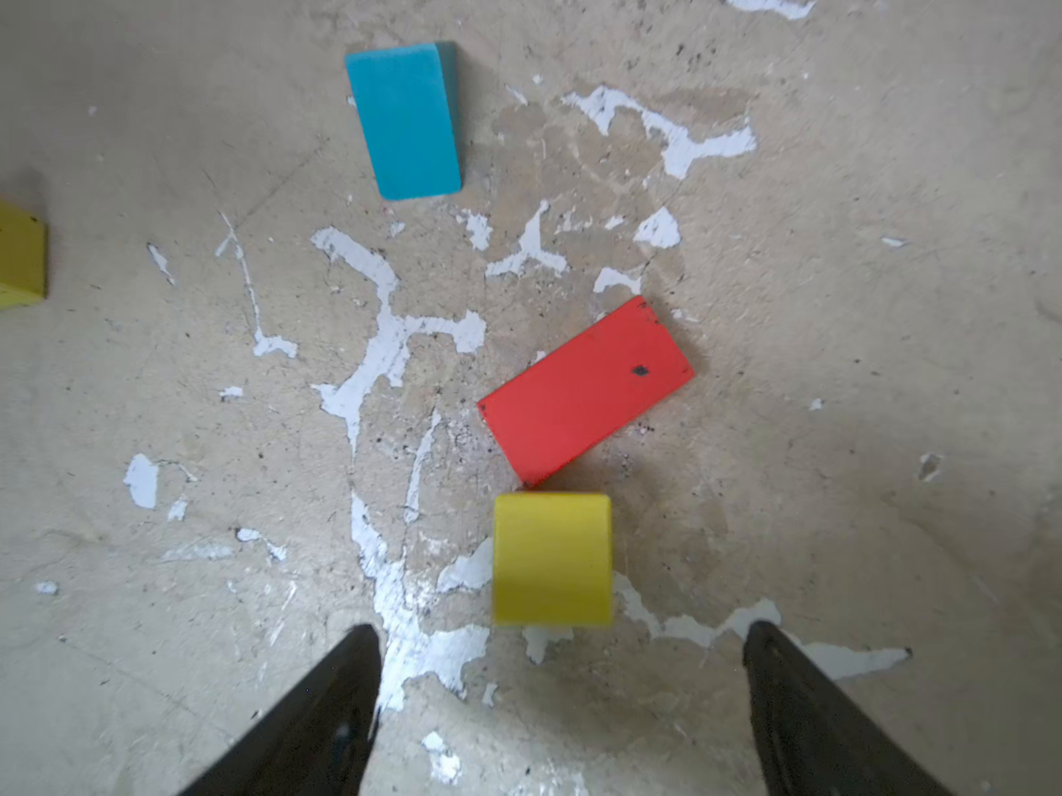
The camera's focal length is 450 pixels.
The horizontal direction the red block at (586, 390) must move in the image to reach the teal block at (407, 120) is left.
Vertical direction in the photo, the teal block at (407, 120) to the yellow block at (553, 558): down.
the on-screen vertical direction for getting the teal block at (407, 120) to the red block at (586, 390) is down
